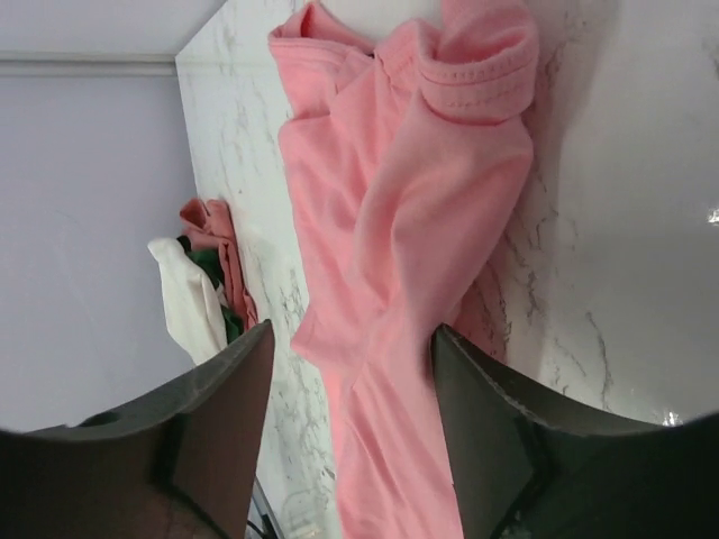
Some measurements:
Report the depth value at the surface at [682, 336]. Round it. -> The surface at [682, 336] has a depth from the camera of 11 cm.
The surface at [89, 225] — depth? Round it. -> Seen from the camera, the surface at [89, 225] lies at a depth of 70 cm.
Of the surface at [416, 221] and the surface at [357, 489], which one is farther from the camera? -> Of the surface at [357, 489] and the surface at [416, 221], the one with the larger depth is the surface at [357, 489].
